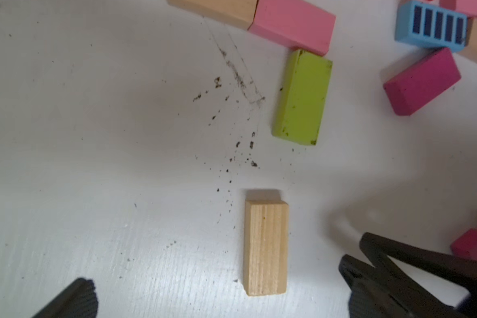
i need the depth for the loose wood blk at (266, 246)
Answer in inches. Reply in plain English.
Looking through the camera, the loose wood blk at (266, 246) is about 7.4 in away.

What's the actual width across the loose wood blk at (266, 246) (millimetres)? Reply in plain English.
The real width of the loose wood blk at (266, 246) is roughly 30 mm.

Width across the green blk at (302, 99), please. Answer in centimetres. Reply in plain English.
The true width of the green blk at (302, 99) is 3.3 cm.

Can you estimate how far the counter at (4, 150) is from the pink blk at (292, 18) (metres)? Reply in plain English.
Measured point to point, the pink blk at (292, 18) and the counter at (4, 150) are 0.204 m apart.

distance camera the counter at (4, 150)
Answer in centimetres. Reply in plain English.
Measured from the camera, the counter at (4, 150) is 16.6 cm away.

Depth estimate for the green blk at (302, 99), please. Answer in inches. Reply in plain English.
The camera is separated from the green blk at (302, 99) by 7.6 in.

